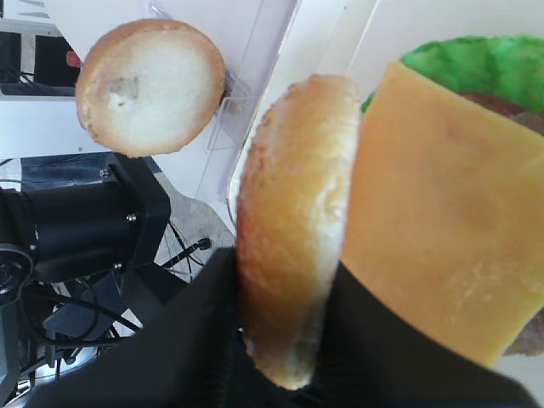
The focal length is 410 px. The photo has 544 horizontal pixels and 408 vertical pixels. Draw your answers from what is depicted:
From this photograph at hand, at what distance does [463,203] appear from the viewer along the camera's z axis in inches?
5.42

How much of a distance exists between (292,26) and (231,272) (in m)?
0.161

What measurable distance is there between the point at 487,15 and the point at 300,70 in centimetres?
9.8

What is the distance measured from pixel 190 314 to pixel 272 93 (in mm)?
183

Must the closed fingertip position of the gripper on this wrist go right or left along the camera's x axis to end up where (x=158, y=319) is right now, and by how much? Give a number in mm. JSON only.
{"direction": "left", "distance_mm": 22}

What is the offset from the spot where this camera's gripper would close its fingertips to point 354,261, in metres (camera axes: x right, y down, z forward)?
(0.034, 0.004, 0.051)

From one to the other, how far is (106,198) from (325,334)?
14.87 inches

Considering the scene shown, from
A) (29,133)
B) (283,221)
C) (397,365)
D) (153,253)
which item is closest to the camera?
(397,365)

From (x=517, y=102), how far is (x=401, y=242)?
0.066 meters

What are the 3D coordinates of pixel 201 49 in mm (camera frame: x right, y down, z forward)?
(-47, -90, 265)

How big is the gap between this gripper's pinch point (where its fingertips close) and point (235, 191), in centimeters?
16.2

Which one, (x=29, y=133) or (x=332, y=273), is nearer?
(x=332, y=273)

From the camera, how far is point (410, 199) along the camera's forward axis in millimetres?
151

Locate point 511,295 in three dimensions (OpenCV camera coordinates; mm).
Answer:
(74, 33, 130)

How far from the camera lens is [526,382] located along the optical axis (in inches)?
6.99

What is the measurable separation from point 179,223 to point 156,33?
7.582ft

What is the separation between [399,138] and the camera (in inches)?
6.02

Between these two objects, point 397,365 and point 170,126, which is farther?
point 170,126

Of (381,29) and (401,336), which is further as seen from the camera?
(381,29)

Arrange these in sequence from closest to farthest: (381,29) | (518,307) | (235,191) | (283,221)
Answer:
(283,221), (518,307), (381,29), (235,191)

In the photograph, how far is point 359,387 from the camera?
63 mm

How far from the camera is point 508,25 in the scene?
0.167m

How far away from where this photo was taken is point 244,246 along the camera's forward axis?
0.101 meters

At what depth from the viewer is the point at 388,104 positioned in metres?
0.156

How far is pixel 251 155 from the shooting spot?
0.106m

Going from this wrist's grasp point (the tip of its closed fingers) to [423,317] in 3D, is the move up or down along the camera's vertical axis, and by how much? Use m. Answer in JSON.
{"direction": "down", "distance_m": 0.021}

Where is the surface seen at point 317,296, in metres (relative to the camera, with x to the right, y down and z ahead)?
(0.010, 0.024, 0.094)
